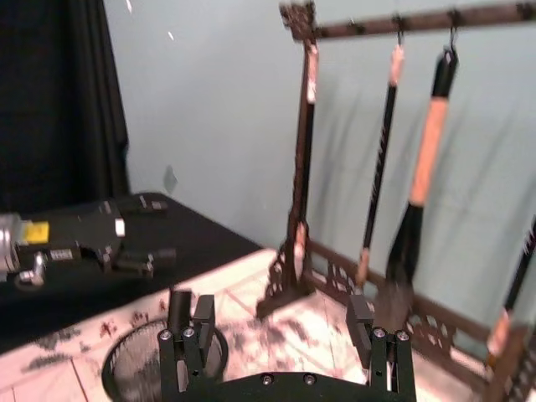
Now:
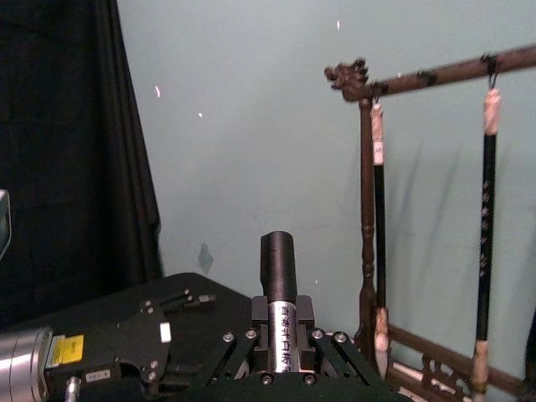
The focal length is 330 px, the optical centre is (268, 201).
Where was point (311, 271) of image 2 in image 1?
[260, 196]
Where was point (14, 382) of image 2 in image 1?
out of view
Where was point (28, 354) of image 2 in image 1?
[1, 232]
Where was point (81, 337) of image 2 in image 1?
[46, 222]
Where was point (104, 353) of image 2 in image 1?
[66, 236]
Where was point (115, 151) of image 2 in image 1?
[82, 63]
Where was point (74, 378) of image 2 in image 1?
[40, 252]
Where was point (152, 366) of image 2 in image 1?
[107, 251]
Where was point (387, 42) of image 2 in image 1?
out of view
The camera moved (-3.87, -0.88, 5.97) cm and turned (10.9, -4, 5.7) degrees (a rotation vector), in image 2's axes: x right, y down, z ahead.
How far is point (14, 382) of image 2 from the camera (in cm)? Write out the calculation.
In image 1: out of view, so can't triangulate
Estimated depth ≈ 25.1 cm
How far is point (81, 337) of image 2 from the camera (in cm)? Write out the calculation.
In image 1: (46, 222)
Lens distortion: small
With the camera's turn undone = (46, 222) rotated by (-10.9, 4, -5.7) degrees = (77, 305)
Parallax in y = 305 − 337 = -32 px
Pixels from centre = 305 − 201 = 104 px
Depth = (focal length × move down − pixels from centre × move ahead) / parallax = (330 × (-0.88) − 104 × 5.97) / (-32) = (-290.4 − 620.88) / (-32) = -911.28 / (-32) = 28.5 cm
